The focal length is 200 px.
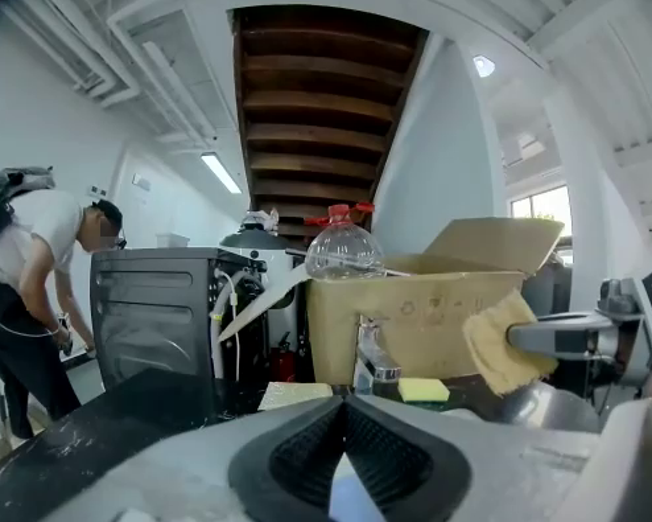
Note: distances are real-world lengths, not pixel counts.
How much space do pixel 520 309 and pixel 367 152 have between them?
72.49 inches

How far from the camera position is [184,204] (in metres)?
2.67

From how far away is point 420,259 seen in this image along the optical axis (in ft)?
3.01

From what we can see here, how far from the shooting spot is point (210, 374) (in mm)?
469

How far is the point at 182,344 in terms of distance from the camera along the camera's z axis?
1.545 ft

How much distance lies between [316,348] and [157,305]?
479 mm

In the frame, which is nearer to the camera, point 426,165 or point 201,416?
point 201,416

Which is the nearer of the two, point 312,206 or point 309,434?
point 309,434

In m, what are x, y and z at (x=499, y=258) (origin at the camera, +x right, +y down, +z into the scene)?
(0.543, -0.027, 0.505)

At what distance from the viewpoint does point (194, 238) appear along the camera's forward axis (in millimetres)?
2947

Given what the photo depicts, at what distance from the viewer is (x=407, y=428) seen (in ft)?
0.19

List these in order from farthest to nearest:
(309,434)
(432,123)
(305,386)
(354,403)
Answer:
(432,123) > (305,386) > (354,403) > (309,434)

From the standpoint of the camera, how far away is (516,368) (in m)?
0.13

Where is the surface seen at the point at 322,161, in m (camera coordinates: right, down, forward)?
(-0.036, -0.934, 1.816)

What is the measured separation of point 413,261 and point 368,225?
155.9cm

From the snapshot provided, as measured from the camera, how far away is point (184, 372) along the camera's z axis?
0.46 metres

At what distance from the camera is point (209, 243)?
330.3cm

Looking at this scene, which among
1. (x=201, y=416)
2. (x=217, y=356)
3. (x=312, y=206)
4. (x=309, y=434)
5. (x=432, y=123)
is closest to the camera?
(x=309, y=434)

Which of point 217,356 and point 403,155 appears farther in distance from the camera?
point 403,155

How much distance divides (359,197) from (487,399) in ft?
6.61

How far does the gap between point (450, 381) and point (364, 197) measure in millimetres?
1940

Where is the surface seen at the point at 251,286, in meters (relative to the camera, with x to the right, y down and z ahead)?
(-0.323, 0.103, 0.829)

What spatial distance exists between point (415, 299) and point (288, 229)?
223.6cm
